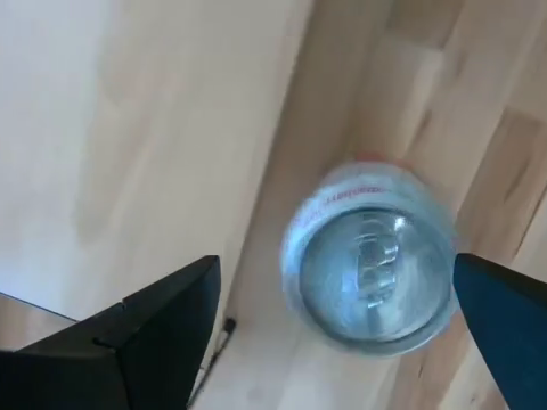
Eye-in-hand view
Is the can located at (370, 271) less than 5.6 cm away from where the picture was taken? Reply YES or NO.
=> NO
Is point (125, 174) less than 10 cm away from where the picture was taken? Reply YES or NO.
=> NO
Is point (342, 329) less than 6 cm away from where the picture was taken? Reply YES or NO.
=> NO
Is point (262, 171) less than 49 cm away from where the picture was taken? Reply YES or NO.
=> YES
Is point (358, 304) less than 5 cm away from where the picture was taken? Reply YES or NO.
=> NO
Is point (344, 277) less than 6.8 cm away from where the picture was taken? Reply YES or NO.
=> NO
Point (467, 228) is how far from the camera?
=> 22.2 cm
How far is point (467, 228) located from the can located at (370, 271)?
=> 13.8 cm
